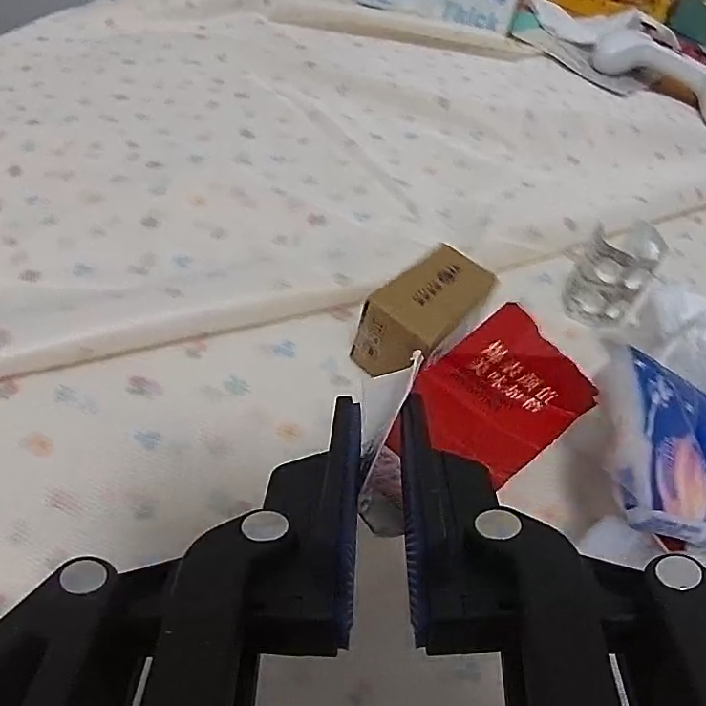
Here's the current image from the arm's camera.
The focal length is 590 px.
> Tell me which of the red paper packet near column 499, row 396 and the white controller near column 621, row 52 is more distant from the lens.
The white controller
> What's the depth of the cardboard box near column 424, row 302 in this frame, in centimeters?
18.9 centimeters
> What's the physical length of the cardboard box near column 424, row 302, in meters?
0.053 meters
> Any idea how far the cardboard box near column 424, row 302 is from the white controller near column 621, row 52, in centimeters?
42.4 centimeters
